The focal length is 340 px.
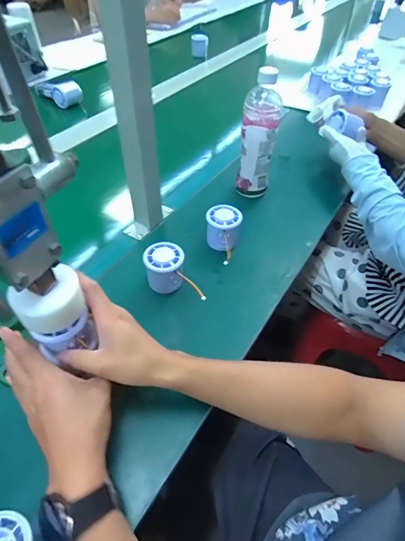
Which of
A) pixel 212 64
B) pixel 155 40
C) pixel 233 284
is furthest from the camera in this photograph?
pixel 155 40

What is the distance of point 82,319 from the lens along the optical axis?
0.354 metres

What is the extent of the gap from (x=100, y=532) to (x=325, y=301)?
62.4 cm

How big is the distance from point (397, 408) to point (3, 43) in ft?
1.495

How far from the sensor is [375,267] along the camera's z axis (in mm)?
698

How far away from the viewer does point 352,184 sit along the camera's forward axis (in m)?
0.625

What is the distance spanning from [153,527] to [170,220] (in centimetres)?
65.9

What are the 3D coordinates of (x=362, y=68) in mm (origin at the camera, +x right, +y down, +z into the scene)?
(472, -596, 1010)

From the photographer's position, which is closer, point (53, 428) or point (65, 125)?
point (53, 428)

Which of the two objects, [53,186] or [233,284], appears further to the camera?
[233,284]

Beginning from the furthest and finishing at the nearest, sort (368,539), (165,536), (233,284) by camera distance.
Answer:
(165,536)
(233,284)
(368,539)

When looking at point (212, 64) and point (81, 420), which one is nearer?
point (81, 420)

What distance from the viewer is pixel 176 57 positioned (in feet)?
5.137

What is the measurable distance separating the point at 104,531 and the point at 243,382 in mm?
175

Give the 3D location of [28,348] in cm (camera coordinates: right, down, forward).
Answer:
(-17.3, 7.7, 33.8)

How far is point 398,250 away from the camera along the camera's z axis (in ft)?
1.780

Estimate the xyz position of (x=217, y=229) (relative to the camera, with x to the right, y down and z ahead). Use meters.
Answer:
(0.024, -0.064, 0.541)

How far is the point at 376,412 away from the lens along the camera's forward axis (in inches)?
13.54

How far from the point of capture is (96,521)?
0.283m

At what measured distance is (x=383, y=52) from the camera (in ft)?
4.829

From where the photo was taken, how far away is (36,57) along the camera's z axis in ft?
3.276

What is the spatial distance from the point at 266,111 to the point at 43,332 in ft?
1.570

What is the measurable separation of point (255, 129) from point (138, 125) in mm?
211
